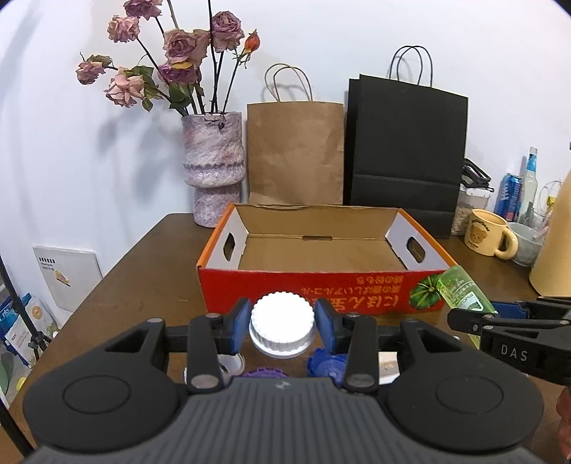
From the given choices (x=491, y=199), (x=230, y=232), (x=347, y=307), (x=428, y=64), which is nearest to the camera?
(x=347, y=307)

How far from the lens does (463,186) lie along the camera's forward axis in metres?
0.484

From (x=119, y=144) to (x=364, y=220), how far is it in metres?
0.643

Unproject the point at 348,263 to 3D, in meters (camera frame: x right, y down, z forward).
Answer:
(0.108, 0.043, 0.438)

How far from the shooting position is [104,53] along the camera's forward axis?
0.463 meters

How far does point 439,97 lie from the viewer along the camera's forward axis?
41.3 cm

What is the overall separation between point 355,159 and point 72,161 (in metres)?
0.802

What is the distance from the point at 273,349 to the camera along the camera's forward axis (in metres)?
0.130

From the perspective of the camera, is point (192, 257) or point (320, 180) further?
point (320, 180)

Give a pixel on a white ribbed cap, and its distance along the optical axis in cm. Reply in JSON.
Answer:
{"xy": [282, 323], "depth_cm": 13.6}

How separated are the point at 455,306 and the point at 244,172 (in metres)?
0.460

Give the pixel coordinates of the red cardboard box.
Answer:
[321, 291]

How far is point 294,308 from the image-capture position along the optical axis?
144mm

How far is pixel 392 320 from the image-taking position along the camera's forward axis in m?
0.309

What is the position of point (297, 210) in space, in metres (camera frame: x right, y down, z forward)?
(0.025, -0.053, 0.492)

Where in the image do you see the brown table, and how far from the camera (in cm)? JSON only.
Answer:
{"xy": [150, 264], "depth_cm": 41.8}

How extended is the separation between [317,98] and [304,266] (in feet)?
1.218

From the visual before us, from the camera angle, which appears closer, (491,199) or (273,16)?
(273,16)

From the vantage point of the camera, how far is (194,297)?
0.348 metres

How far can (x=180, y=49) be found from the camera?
1.023 feet
